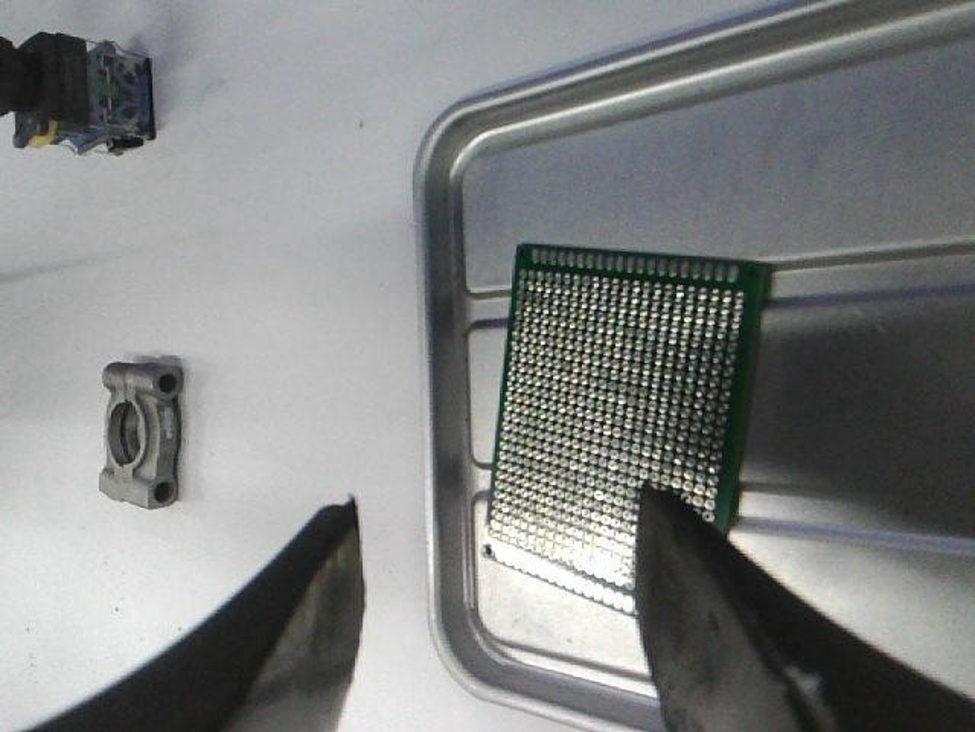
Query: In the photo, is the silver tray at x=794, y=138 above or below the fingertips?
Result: Above.
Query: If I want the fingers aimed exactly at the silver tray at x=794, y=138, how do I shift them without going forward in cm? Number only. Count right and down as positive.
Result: +6.0, -5.8
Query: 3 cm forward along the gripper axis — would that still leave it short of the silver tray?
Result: Yep.
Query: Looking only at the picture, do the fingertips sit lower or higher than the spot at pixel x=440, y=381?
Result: Lower.
